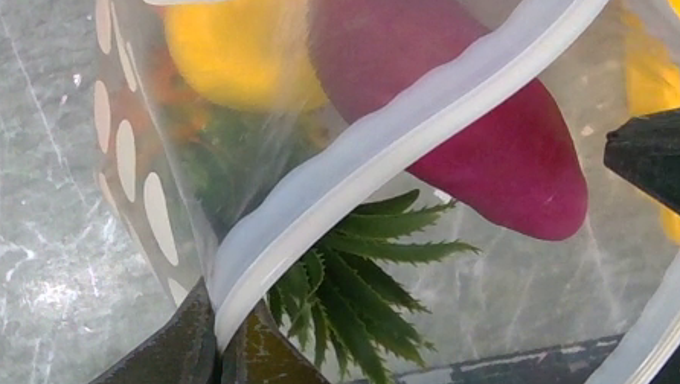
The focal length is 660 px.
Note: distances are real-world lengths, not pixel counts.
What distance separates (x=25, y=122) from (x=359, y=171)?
296 millimetres

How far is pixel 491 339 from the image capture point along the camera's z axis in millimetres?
421

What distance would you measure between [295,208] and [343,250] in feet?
0.385

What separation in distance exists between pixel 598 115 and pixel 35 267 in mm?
335

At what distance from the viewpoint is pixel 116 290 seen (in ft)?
1.232

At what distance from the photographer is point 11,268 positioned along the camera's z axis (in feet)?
1.188

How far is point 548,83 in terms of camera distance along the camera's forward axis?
1.260 feet

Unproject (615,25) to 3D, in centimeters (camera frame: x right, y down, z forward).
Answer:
(14.7, -9.0, 37.8)

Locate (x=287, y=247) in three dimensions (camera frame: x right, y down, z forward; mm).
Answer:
(-9, 9, 109)

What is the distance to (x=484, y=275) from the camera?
409mm

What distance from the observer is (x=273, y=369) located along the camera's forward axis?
8.9 cm

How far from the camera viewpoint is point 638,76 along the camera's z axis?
1.276 feet

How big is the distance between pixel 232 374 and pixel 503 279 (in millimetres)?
344

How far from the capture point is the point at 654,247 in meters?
0.421

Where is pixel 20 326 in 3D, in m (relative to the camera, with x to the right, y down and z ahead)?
(-0.191, 0.081, 0.372)

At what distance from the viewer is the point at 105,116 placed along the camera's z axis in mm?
350
